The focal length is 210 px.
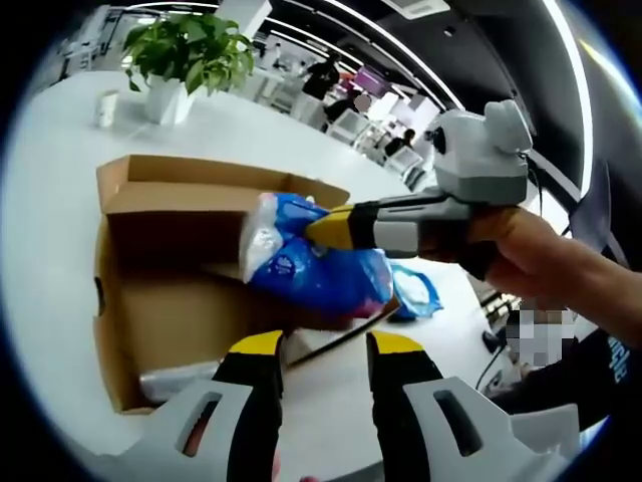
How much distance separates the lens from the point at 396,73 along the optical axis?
4415mm

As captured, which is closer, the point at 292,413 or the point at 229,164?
the point at 292,413

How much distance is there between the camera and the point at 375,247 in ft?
0.491

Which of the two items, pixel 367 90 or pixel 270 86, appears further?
pixel 367 90

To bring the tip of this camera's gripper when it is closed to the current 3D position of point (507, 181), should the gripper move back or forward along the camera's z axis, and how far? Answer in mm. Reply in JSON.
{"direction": "back", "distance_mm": 30}

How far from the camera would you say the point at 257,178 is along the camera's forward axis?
34.7cm

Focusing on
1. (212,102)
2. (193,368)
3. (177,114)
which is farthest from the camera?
(212,102)

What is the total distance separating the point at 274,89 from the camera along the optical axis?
8.092ft

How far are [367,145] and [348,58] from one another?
2938 mm

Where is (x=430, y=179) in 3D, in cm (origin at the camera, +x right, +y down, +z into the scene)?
(201.1, -120.0, 372.2)

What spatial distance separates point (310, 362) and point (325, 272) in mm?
127

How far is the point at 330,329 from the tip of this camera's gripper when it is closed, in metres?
0.077

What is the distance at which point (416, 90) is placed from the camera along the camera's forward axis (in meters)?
4.746

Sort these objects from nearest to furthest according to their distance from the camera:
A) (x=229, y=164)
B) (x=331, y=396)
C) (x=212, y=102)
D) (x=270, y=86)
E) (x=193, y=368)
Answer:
(x=193, y=368)
(x=331, y=396)
(x=229, y=164)
(x=212, y=102)
(x=270, y=86)

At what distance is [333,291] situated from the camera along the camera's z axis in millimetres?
172

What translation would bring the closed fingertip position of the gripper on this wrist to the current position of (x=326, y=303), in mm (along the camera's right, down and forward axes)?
(1, 1, 45)

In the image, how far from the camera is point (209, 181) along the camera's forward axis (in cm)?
29.0

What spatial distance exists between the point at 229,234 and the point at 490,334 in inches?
30.70

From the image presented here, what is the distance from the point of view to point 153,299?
0.161 metres

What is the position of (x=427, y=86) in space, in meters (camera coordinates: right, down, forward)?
(2.635, -4.067, 4.092)

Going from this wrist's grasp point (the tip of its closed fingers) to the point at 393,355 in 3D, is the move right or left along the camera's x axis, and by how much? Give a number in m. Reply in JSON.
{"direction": "right", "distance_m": 0.032}

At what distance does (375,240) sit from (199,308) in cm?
19.1

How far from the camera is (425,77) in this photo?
376.2cm

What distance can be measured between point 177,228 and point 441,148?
23.5 cm

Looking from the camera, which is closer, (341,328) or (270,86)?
(341,328)

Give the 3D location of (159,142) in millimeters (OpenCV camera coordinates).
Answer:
(-357, -208, 308)

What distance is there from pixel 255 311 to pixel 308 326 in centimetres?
7.9
